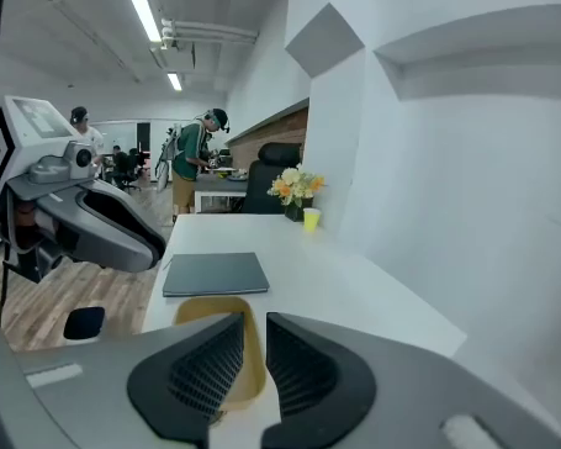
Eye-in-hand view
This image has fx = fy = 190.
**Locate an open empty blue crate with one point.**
Not in view.

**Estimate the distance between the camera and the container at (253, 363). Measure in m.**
~0.222 m.

